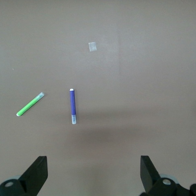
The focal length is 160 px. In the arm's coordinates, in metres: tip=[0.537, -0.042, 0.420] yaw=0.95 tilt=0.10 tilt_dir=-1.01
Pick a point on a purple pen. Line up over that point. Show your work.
Purple pen: at (73, 106)
Where the gripper would land: (105, 96)
Error right in the image ≈ -0.120 m
Error up in the image ≈ -0.034 m
Image right, in the arm's axes = (cos(yaw), sin(yaw)) = (cos(0.95), sin(0.95)) = (0.582, 0.813)
Image up, in the arm's axes = (-sin(yaw), cos(yaw)) = (-0.813, 0.582)
Move = error right · image right + error up · image up = -0.120 · (0.582, 0.813) + (-0.034) · (-0.813, 0.582) = (-0.042, -0.117) m
Goal = tip + move = (0.537, -0.042) + (-0.042, -0.117) = (0.495, -0.159) m
Length of the move = √((-0.042)² + (-0.117)²) = 0.124 m
Already lined up (within 0.02 m)? 0.124 ≥ 0.02, so no
